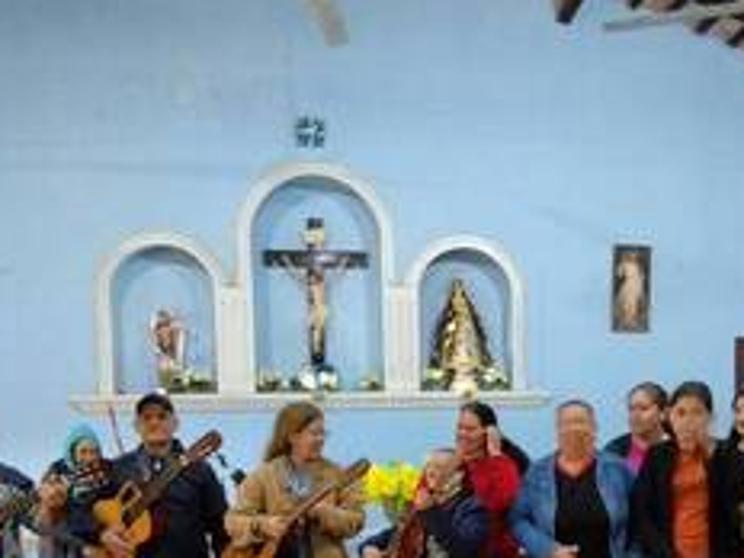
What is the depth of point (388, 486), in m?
3.773
